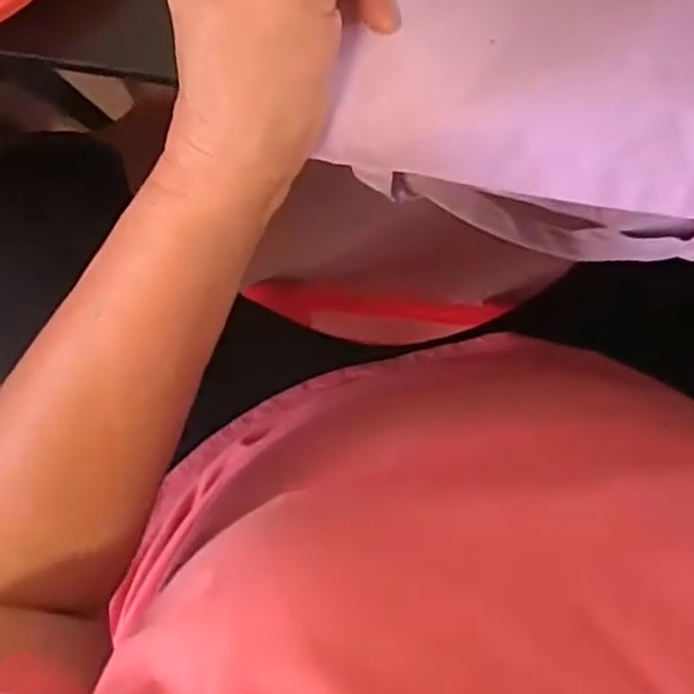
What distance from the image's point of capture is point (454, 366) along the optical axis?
1.482 ft

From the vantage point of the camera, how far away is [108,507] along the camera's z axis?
1.009 feet

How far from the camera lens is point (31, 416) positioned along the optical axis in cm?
28.3

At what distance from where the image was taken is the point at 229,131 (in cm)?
23.3

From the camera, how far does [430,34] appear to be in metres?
0.280

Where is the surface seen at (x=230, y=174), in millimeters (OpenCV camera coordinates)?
(-39, -58, 239)

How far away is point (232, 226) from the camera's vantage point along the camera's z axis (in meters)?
0.257

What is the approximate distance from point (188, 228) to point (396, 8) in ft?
0.394

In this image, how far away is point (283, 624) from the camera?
0.740ft

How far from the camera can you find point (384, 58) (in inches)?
11.01

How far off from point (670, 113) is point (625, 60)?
0.025 m

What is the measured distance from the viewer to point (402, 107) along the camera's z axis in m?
0.282

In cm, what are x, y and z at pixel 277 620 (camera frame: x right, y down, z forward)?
(-2.1, 7.3, 22.7)

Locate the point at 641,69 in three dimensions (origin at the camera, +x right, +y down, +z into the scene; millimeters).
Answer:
(106, -103, 273)
